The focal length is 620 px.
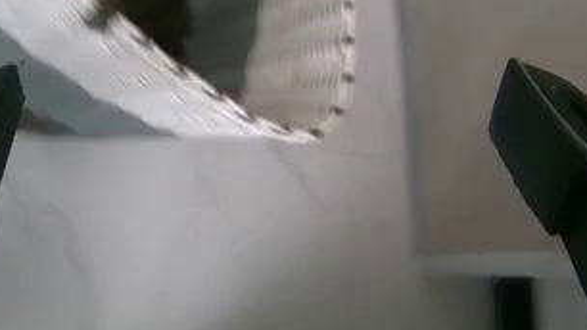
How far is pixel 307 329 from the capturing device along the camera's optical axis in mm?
1076

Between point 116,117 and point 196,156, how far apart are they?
386mm

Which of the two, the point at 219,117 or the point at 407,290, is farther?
the point at 407,290

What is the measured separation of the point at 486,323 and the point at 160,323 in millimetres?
719

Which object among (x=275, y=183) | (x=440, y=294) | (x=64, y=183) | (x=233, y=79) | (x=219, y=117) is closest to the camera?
(x=219, y=117)

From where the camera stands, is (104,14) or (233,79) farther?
(233,79)

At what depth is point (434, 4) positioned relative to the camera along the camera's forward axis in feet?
3.98

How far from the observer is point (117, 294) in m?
0.87

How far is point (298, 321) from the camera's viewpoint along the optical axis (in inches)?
41.95

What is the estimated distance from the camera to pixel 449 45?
1.19 m

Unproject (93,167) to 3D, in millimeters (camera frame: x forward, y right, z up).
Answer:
(850, -282, -5)

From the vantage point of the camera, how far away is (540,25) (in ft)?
3.52

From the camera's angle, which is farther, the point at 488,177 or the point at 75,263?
the point at 488,177

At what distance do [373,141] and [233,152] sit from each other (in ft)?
1.00

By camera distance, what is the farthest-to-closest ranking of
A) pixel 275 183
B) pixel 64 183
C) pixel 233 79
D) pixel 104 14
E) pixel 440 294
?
pixel 440 294 → pixel 275 183 → pixel 64 183 → pixel 233 79 → pixel 104 14

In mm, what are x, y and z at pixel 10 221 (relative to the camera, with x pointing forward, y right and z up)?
(779, -368, -75)

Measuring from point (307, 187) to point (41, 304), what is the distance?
47.3 cm

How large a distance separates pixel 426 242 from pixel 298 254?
0.944ft

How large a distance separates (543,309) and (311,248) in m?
0.53

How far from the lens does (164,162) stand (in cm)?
91.8

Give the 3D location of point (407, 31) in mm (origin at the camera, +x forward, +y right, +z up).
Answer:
(1247, 221, 265)

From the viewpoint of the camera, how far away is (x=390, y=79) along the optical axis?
121.6cm

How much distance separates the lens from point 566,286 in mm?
1268
